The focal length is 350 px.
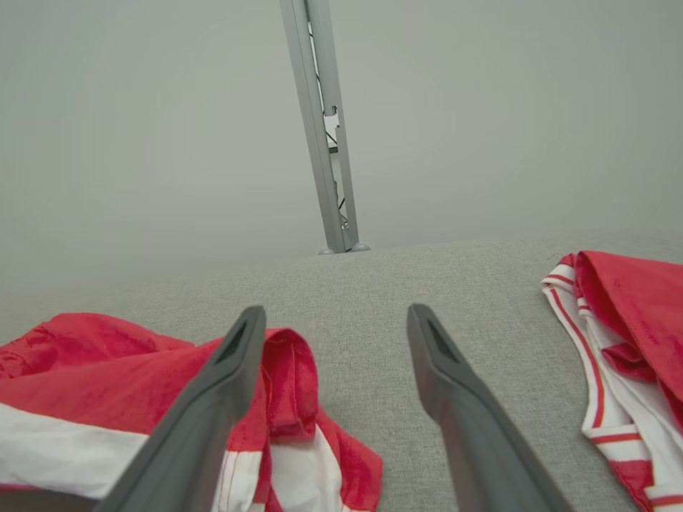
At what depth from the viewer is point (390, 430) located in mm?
194

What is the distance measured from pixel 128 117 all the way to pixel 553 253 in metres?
0.716

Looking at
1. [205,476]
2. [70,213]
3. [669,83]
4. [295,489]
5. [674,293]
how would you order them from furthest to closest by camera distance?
[70,213] → [669,83] → [674,293] → [295,489] → [205,476]

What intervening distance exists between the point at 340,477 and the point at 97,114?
75.7 cm

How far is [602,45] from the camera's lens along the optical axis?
1.862ft

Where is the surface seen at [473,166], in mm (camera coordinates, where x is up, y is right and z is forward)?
(162, 239, 660)

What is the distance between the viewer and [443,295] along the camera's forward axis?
0.308 metres

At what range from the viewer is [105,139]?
2.182 ft

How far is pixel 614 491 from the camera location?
15.2 cm

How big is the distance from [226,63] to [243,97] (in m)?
0.056

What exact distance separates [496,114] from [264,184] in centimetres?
43.1

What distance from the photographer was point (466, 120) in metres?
0.628

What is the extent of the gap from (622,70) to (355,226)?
50.5 cm

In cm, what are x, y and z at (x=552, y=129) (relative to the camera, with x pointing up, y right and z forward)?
(21.5, 36.1, 62.5)

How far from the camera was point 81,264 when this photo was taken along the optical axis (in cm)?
78.6

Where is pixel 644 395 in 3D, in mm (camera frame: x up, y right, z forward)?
(-76, 166, 185)

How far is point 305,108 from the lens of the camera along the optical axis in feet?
2.082

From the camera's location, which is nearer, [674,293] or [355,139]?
[674,293]

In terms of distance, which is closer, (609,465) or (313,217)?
(609,465)

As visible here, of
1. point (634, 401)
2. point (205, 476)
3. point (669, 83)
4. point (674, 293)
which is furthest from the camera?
point (669, 83)

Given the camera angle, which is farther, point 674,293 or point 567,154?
point 567,154

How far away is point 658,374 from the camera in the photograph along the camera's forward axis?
17.6 centimetres

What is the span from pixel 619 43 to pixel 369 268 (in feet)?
1.835
